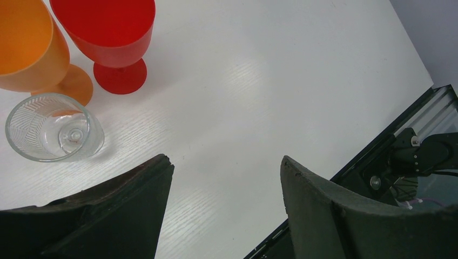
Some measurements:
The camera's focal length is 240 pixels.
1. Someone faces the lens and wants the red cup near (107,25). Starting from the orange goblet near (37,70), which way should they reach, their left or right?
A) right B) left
B) left
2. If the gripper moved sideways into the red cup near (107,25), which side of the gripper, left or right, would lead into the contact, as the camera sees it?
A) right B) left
B) left
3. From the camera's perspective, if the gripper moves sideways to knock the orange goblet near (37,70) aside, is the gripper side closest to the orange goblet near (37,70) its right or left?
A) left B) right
A) left
